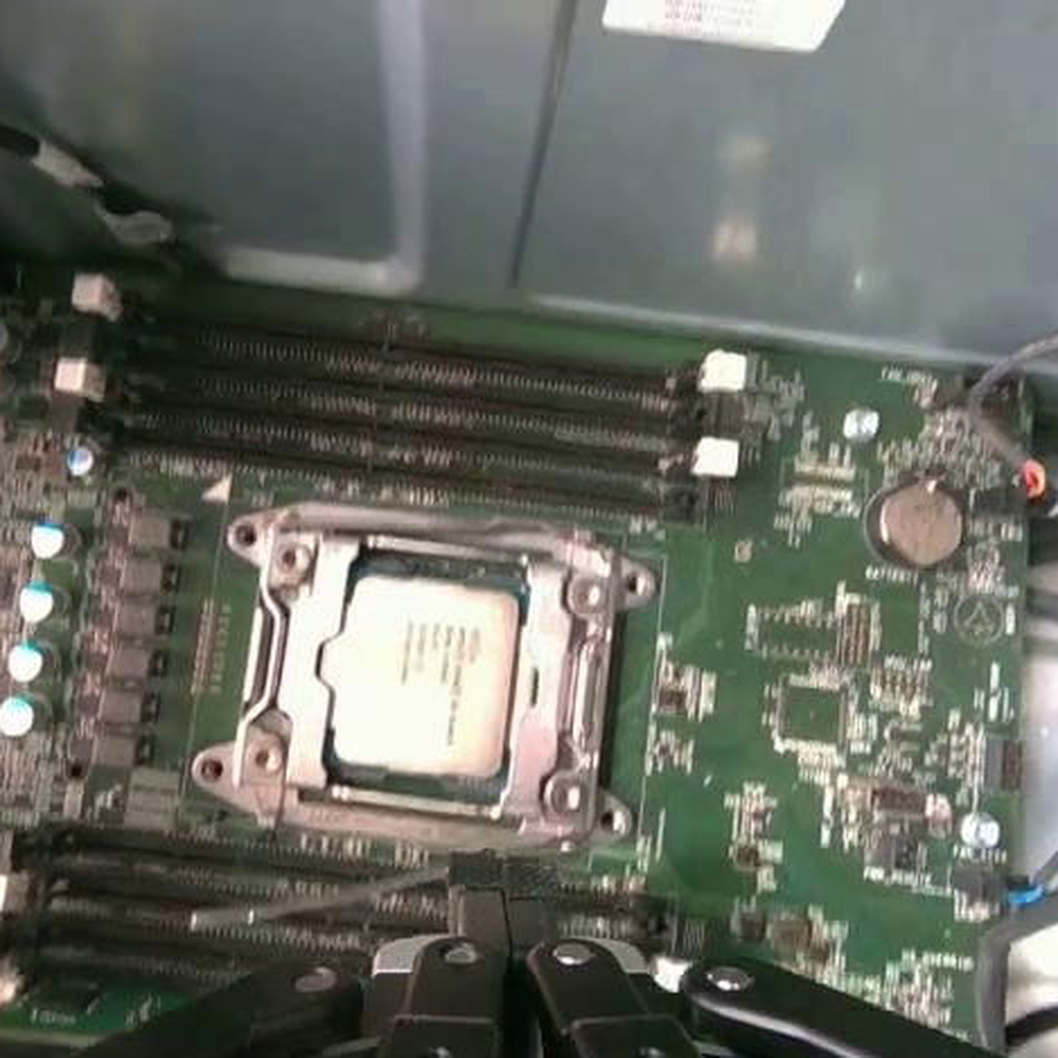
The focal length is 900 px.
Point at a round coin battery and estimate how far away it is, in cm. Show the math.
Position in the image: (917, 519)
Endpoints: (874, 541), (962, 512)
Size in pixels = √((962 − 874)² + (541 − 512)²) = 93 px
Actual size ≈ 2.3 cm
Depth = focal length × actual size ÷ size in pixels = 900 × 2.3 ÷ 93 = 22.3 cm
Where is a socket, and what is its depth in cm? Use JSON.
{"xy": [431, 680], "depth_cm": 20.7}
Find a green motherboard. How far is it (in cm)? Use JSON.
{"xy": [810, 723], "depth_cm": 21.5}
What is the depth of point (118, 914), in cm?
20.4
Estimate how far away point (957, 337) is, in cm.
21.0
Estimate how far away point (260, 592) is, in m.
0.213
